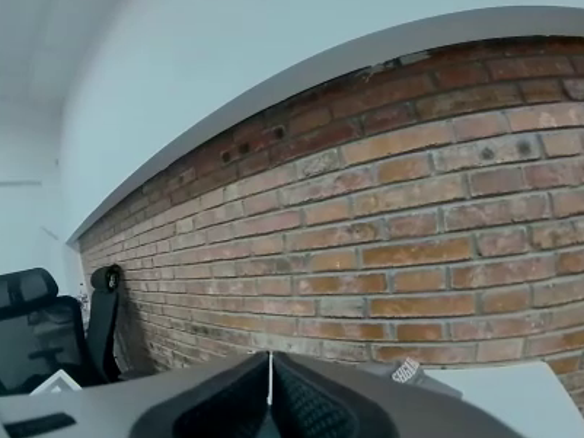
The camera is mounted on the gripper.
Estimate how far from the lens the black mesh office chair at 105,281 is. approximately 109.9 cm
